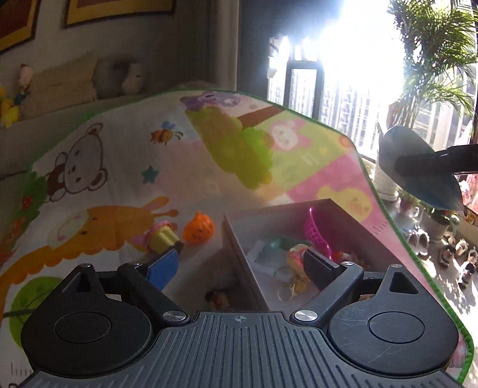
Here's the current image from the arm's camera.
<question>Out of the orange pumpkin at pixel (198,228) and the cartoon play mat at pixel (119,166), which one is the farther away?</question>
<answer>the cartoon play mat</answer>
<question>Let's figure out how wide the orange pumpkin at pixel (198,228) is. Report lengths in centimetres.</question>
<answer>approx. 5.7 centimetres</answer>
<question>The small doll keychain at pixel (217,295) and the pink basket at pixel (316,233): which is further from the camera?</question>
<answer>the pink basket</answer>
